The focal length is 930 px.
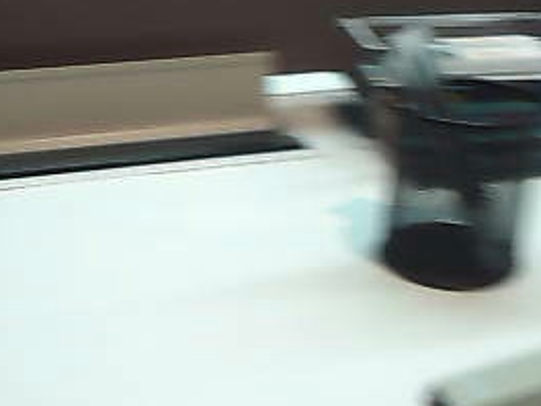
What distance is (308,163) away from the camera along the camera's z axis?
0.691 metres

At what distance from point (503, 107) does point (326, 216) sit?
0.134 m

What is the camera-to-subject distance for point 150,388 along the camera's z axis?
427 millimetres

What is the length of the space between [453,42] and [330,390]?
386mm

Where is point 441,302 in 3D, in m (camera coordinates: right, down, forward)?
(0.091, 0.053, 0.506)

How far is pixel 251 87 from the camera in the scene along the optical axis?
0.772 m

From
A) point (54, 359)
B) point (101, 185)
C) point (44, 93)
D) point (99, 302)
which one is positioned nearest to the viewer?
point (54, 359)

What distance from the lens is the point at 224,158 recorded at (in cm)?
69.3

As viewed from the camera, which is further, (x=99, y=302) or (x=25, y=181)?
(x=25, y=181)

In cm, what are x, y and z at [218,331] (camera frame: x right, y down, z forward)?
(-2.7, 6.5, 47.3)

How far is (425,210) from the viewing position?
52.0cm

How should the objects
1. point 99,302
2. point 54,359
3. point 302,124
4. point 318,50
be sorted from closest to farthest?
point 54,359 < point 99,302 < point 302,124 < point 318,50

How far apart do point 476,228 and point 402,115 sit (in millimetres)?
73

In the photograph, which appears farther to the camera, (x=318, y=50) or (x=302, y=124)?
(x=318, y=50)

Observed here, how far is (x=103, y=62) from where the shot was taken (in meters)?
0.763

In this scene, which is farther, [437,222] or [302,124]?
[302,124]

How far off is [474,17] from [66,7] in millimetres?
328

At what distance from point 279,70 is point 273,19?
0.047 m

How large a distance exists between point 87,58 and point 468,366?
0.439m

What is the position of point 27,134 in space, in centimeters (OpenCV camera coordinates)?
(-19.4, -5.5, 73.0)

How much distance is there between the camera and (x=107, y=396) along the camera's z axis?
16.57 inches

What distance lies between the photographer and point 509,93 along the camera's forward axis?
541 mm

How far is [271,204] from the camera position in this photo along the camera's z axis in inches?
24.35
